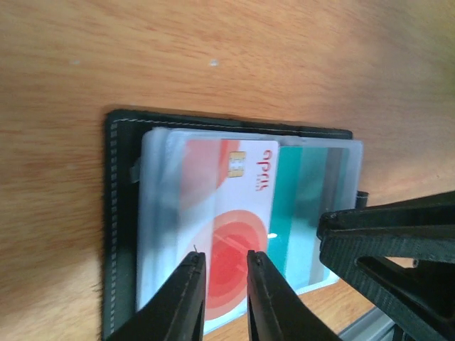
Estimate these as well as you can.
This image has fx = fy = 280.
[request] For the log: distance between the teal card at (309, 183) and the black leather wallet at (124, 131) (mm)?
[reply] 100 mm
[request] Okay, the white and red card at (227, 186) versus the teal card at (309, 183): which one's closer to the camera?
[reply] the white and red card
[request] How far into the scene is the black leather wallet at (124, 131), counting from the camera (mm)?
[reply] 97 mm
